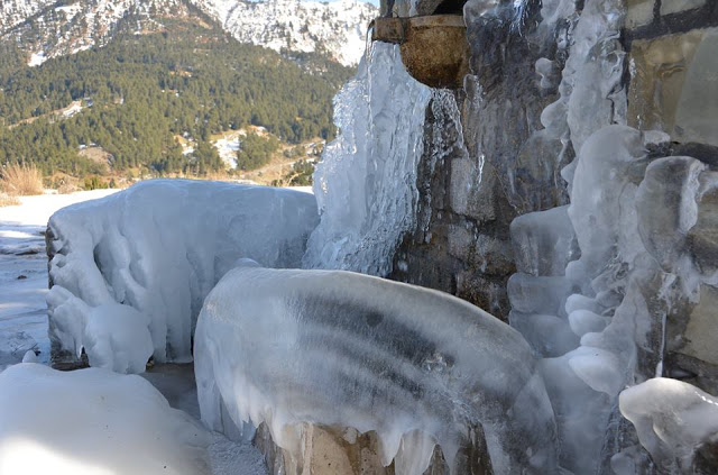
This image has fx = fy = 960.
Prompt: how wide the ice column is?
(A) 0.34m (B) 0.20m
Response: A

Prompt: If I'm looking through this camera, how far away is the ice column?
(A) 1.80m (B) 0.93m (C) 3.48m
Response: C

